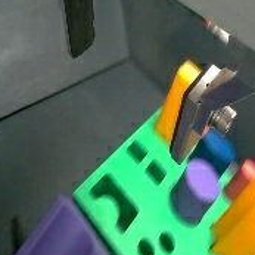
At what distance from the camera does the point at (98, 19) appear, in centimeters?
~54.1 cm
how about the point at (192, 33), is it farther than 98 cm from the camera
no
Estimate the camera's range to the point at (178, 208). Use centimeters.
~32.1 cm
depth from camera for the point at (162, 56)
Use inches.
~22.3 in
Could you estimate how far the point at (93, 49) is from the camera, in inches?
~20.7 in
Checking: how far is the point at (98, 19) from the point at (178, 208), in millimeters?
~379 mm
